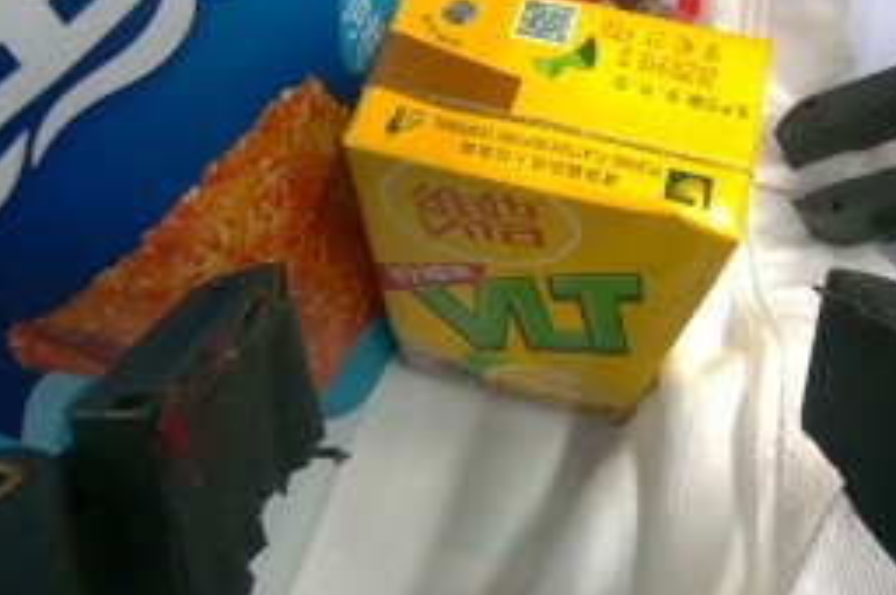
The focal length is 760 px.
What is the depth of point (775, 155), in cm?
22.7
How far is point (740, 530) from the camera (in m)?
0.150
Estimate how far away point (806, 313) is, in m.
0.184
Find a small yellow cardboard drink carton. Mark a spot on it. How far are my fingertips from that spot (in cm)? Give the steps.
Where the fingertips would meet: pixel (548, 341), depth ≈ 11.4 cm
Small yellow cardboard drink carton: pixel (551, 134), depth ≈ 11.8 cm
Forward = object depth − fingertip depth = 11.8 − 11.4 = 0.4 cm
Right of the fingertips ≈ 0.1 cm
Down from the fingertips ≈ -3.2 cm
Straight-line distance = √(forward² + right² + down²) = √(0.4² + 0.1² + (-3.2)²) = 3.2 cm
